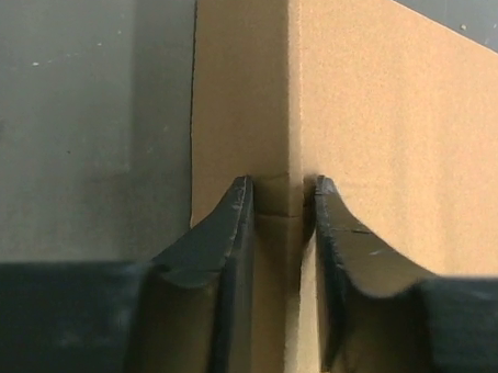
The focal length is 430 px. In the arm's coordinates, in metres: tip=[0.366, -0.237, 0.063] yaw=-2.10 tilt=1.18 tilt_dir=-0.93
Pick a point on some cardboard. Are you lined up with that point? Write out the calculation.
Cardboard: pixel (325, 78)
Spot straight below the gripper: (207, 190)
Gap right in the image ≈ 0.010 m
Gap up in the image ≈ 0.039 m
Image right, in the arm's axes = (cos(yaw), sin(yaw)) = (cos(-2.10), sin(-2.10)) = (-0.505, -0.863)
Image up, in the arm's axes = (-sin(yaw), cos(yaw)) = (0.863, -0.505)
Move = gap right * image right + gap up * image up = 0.010 * (-0.505, -0.863) + 0.039 * (0.863, -0.505) = (0.029, -0.028) m
New position = tip + move = (0.366, -0.237) + (0.029, -0.028) = (0.395, -0.265) m
Length of the move = sqrt(0.029^2 + (-0.028)^2) = 0.040 m
Lined up (within 0.02 m)? 0.040 >= 0.02, so no
